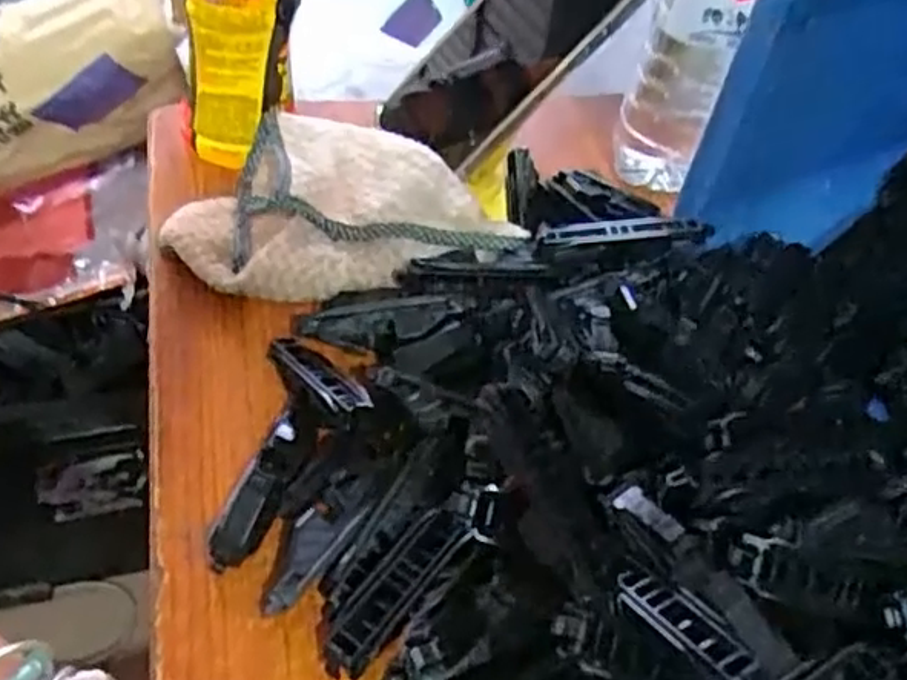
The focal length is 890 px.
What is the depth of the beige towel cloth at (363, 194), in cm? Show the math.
Edge pixels: (158, 243), (524, 234)
Physical size ~ 19.4 cm
Apparent size = sqrt((524 - 158)**2 + (243 - 234)**2) = 366 px
Distance = focal length * physical size / apparent size = 890 * 19.4 / 366 = 47.2 cm
